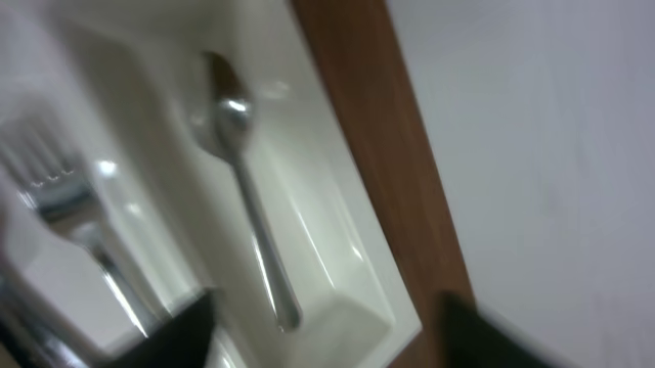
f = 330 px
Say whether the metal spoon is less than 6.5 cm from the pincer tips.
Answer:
no
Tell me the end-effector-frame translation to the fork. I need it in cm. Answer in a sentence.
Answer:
Head 14.5 cm to the left, 1.2 cm up and 8.4 cm forward.
